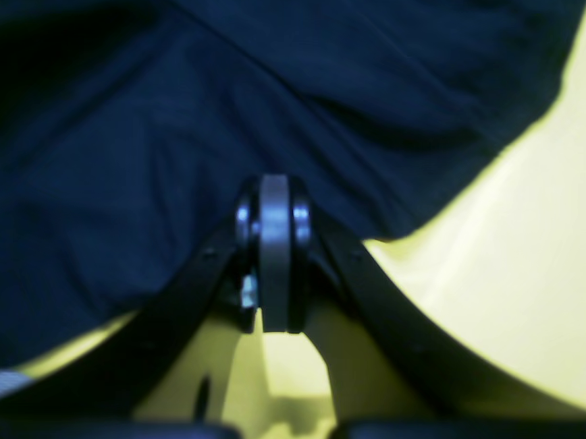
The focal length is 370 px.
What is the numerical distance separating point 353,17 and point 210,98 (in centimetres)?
10.1

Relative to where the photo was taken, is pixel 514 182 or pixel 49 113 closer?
pixel 49 113

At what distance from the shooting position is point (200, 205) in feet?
0.589

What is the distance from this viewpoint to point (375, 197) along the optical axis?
0.218 metres

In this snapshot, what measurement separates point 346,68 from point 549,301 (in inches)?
9.44

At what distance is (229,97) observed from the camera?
0.191m

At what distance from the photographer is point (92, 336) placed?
16.8 cm

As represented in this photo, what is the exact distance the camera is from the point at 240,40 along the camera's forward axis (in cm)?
19.0

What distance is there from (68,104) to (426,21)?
0.218 metres

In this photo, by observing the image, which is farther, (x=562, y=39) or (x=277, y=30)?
(x=562, y=39)

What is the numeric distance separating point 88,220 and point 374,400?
0.152 m

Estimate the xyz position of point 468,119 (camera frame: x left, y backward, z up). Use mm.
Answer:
(-114, -245, 65)

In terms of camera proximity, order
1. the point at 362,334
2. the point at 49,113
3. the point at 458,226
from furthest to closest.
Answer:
1. the point at 458,226
2. the point at 49,113
3. the point at 362,334

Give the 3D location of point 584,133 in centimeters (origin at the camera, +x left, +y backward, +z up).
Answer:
(-23.1, -30.1, 6.9)

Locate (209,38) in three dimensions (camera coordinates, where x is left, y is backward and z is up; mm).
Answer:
(43, -187, 94)

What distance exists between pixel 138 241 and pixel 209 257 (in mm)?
105

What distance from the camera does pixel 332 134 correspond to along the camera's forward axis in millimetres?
208

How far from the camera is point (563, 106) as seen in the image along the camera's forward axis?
29.3cm

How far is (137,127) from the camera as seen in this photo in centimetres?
17.6

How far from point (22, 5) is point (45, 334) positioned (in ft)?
0.476

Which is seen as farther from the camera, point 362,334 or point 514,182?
point 514,182

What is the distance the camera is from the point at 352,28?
0.218m

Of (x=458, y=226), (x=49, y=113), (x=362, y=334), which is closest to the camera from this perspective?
(x=362, y=334)
